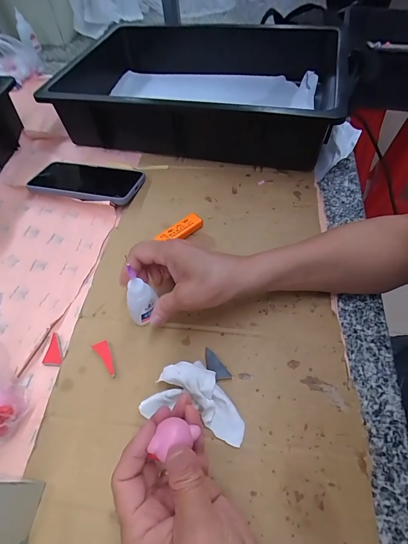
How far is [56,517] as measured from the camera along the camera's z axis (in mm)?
247

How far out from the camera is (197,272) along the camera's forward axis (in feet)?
0.94

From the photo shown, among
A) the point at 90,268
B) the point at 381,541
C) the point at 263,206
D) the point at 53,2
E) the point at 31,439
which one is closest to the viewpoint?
the point at 381,541

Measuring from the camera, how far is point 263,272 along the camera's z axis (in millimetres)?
298

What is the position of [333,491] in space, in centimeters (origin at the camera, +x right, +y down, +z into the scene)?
(10.5, 17.8, 25.0)

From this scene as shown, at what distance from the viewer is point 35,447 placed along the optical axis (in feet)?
0.91

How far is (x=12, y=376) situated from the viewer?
297 millimetres

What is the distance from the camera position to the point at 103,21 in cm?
83.7

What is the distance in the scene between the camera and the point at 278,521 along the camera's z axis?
24.1cm

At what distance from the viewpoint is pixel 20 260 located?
0.41 m

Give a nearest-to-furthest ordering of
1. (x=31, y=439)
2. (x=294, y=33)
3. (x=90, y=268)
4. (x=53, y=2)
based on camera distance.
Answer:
(x=31, y=439) < (x=90, y=268) < (x=294, y=33) < (x=53, y=2)

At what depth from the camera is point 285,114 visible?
0.39 m

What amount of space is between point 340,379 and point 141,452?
196mm

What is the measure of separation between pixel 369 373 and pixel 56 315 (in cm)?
34.1

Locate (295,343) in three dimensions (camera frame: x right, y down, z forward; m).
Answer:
(0.095, 0.075, 0.320)

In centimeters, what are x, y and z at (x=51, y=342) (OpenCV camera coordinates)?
(-16.6, 7.7, 33.4)

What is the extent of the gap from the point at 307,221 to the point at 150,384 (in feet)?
0.95

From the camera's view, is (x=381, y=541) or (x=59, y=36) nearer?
(x=381, y=541)

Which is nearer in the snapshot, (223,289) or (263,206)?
(223,289)

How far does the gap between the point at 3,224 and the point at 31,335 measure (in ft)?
0.66

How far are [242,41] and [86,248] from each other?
525mm

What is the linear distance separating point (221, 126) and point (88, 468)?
1.399 ft

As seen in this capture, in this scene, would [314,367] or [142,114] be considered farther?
[142,114]
